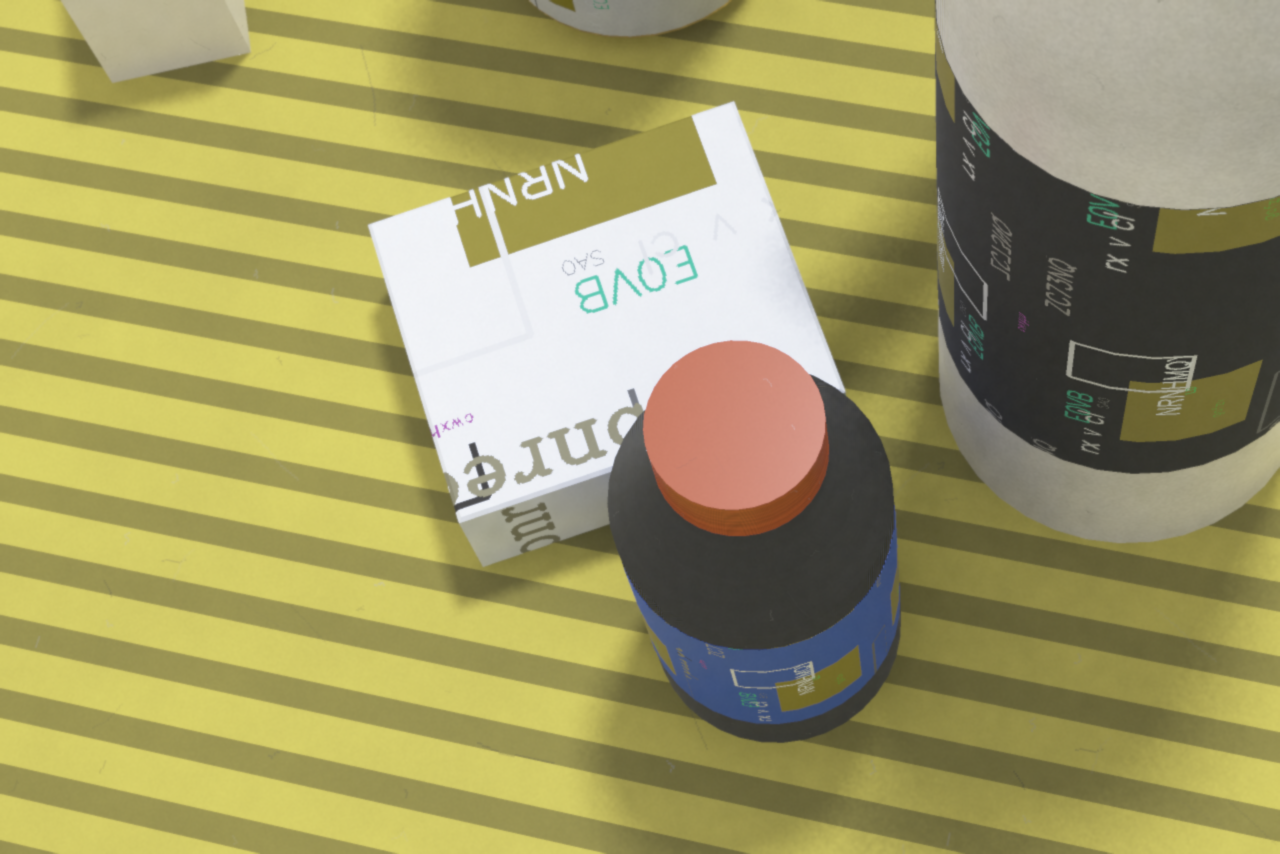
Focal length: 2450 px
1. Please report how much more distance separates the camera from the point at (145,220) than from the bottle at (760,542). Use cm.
14
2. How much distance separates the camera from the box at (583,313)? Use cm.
50
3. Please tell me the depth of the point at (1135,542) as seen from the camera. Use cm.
50
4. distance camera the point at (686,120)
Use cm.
52
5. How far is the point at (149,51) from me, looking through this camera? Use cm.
56
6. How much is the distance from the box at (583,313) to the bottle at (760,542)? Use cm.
11
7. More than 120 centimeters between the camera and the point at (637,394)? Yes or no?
No.
